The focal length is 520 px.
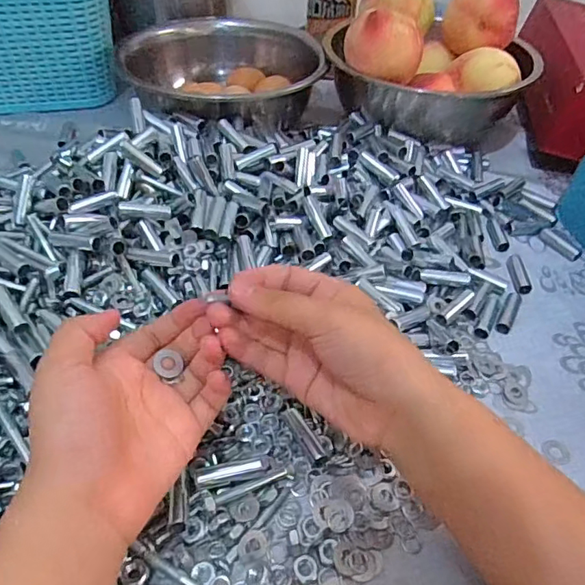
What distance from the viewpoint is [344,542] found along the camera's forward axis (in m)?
0.282

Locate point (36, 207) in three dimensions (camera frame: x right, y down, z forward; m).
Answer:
(-0.198, -0.066, 0.403)

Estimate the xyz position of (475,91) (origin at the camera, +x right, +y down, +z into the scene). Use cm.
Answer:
(19.3, -21.1, 54.8)

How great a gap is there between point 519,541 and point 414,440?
60 millimetres

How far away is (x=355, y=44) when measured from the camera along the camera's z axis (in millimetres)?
512

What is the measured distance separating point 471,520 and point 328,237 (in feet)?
0.781

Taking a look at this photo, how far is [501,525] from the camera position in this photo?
23.3 centimetres

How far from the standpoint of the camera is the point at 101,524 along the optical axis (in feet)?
0.696

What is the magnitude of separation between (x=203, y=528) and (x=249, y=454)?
50mm

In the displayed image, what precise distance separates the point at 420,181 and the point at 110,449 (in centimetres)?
37.3

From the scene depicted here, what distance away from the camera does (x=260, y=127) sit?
514mm

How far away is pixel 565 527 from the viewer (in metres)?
0.228

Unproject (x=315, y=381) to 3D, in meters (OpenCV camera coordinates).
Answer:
(0.013, 0.049, 0.286)

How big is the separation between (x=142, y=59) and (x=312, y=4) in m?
0.238

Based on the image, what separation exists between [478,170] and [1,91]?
545 millimetres

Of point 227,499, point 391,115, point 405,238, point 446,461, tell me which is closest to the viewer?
point 446,461

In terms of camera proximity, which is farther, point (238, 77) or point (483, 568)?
point (238, 77)

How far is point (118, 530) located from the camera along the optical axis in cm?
21.8

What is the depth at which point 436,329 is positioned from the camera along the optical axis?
1.241ft

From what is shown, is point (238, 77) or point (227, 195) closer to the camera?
point (227, 195)

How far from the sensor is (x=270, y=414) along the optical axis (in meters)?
0.334

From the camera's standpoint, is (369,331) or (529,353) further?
(529,353)

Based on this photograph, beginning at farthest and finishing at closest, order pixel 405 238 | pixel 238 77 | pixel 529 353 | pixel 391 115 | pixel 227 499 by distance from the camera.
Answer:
pixel 238 77, pixel 391 115, pixel 405 238, pixel 529 353, pixel 227 499
